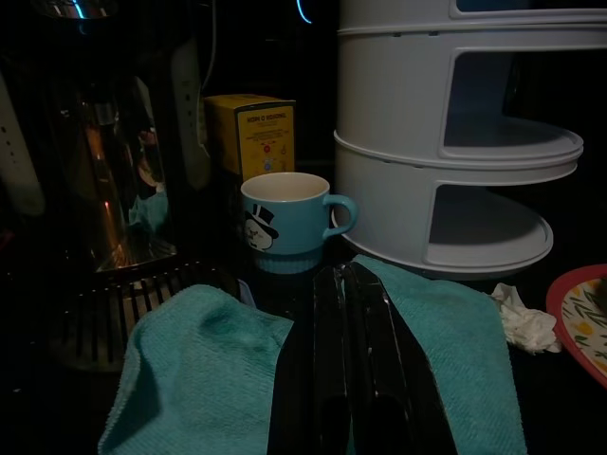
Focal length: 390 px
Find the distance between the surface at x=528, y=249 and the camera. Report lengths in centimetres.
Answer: 36.9 centimetres
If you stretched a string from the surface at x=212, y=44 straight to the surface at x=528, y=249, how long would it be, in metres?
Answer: 0.392 metres
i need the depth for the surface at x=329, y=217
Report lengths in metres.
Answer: 0.365 metres
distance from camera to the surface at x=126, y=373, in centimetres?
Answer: 18.8 centimetres
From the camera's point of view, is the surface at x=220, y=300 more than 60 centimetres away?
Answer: No
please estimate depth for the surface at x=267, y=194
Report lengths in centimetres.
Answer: 37.2 centimetres
